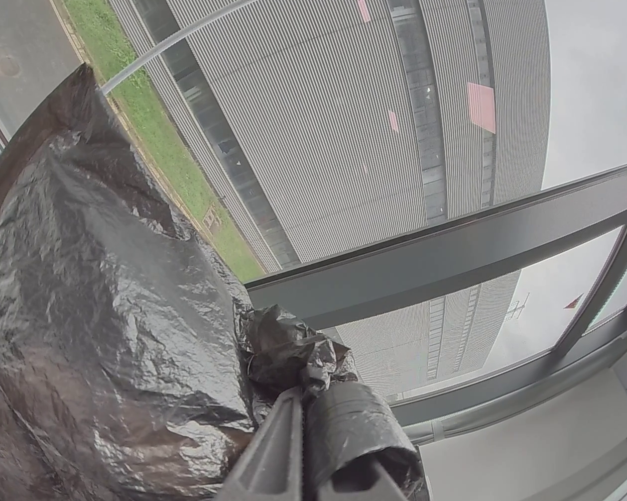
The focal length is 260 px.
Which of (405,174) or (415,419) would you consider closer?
(405,174)

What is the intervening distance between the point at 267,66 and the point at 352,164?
24.6cm

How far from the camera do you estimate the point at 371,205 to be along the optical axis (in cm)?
56.7

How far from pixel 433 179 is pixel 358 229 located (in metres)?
0.209

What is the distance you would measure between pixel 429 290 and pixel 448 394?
3.967ft

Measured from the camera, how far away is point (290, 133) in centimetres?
46.1

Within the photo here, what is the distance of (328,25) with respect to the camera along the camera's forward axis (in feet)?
1.236

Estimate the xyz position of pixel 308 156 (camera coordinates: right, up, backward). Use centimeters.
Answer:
(-1.0, 18.3, -48.8)

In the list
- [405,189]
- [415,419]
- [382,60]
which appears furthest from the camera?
[415,419]

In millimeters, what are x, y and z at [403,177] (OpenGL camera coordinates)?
(195, 158, -536)

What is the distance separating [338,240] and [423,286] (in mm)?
219

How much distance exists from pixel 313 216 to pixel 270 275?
0.206m

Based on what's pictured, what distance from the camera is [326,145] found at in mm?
477

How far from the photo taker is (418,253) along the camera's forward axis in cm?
58.8

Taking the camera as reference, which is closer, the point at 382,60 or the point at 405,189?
the point at 382,60

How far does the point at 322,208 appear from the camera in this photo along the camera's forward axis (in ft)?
1.839

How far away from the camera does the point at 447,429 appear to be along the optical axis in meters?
1.393

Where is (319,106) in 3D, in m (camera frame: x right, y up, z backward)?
(0.012, 0.261, -0.433)

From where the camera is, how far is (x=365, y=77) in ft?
1.349

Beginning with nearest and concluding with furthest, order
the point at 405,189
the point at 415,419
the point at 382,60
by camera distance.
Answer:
1. the point at 382,60
2. the point at 405,189
3. the point at 415,419

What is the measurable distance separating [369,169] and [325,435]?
51.6 centimetres

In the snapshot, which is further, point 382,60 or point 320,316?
point 320,316

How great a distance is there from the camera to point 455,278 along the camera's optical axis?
52.6 centimetres
